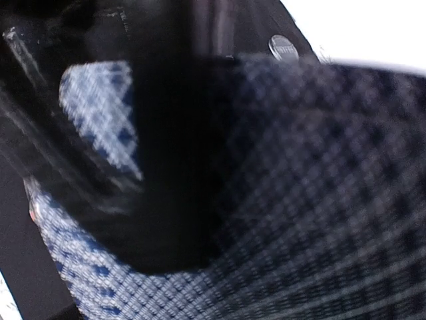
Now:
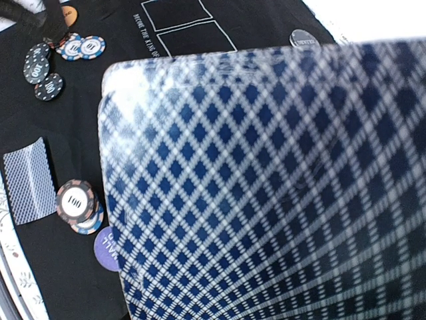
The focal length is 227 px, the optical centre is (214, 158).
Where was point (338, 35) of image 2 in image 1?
[316, 45]
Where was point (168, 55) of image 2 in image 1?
hidden
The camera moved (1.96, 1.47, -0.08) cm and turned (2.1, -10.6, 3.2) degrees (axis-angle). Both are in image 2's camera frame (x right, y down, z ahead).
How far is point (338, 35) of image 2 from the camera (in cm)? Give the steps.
Match in image 1: (316, 45)
Lens distortion: too large to triangulate
Estimated depth: about 39.3 cm
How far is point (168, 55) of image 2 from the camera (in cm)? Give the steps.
Match in image 1: hidden, so can't triangulate
Estimated depth: about 27.2 cm
